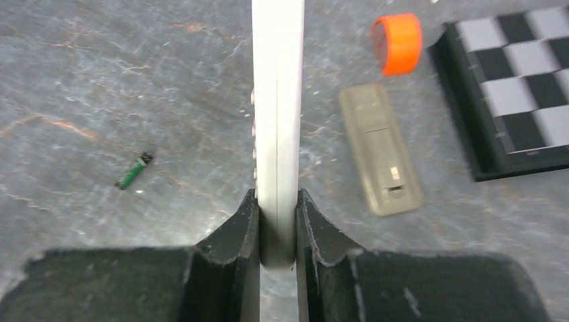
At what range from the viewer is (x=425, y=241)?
26.3 cm

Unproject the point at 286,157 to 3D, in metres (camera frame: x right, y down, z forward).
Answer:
(0.001, -0.002, 0.107)

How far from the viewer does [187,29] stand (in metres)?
0.341

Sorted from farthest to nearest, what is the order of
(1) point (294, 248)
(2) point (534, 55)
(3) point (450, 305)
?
(2) point (534, 55), (1) point (294, 248), (3) point (450, 305)

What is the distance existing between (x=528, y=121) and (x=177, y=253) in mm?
322

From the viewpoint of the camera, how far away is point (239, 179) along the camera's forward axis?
28.6cm

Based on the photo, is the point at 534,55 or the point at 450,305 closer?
the point at 450,305

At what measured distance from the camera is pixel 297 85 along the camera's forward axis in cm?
9.8

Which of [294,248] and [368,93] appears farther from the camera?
[368,93]

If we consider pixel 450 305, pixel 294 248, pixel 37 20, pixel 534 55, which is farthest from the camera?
pixel 37 20

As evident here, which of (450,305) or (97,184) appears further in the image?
(97,184)

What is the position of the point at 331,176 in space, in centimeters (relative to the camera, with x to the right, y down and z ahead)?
(4.7, 1.4, 28.4)

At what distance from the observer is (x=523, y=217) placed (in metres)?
0.267

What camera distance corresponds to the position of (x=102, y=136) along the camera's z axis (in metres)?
0.304

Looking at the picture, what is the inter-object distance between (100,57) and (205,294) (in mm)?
380

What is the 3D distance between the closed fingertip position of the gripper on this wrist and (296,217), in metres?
0.038

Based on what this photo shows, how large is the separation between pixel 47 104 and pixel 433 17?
44.9 cm

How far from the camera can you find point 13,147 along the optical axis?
0.302 meters

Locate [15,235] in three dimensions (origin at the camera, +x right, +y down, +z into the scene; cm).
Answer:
(-25.6, 7.1, 27.5)

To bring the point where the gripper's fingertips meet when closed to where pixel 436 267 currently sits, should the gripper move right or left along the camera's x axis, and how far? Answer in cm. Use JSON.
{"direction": "right", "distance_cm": 1.9}

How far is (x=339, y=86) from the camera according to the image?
1.026 ft

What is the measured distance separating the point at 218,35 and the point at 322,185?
212mm

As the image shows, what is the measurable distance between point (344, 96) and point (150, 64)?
0.722 feet

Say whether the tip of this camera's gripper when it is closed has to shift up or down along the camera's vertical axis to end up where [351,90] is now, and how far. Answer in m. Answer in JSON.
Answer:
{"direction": "up", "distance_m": 0.088}

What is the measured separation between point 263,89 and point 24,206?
12.52 inches

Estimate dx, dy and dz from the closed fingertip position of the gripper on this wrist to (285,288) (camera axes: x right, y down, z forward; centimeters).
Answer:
(0.4, 9.5, 10.6)

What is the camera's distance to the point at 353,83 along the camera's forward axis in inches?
12.34
